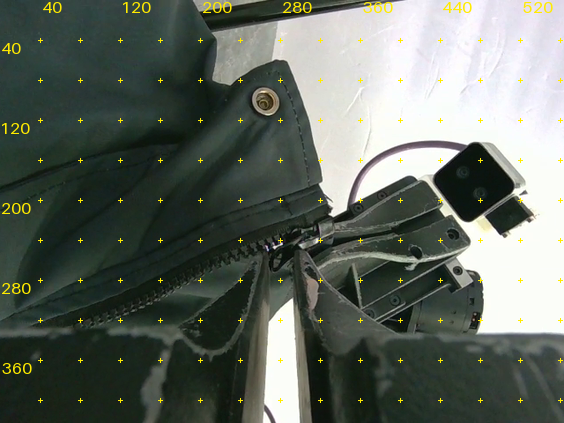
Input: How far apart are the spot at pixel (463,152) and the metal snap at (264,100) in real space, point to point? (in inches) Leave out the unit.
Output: 6
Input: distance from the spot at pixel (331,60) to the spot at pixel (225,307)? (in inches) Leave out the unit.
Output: 22
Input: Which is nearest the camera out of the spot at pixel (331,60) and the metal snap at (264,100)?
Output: metal snap at (264,100)
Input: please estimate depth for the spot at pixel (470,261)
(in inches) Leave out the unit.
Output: 24
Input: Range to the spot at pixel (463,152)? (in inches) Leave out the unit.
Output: 10
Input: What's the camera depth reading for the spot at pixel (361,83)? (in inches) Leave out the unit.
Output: 23
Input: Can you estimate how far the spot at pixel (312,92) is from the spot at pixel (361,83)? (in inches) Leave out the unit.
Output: 3
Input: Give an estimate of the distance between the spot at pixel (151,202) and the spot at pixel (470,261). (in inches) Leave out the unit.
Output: 24
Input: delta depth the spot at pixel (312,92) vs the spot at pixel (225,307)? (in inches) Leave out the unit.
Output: 20
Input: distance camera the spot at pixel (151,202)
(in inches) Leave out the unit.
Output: 6
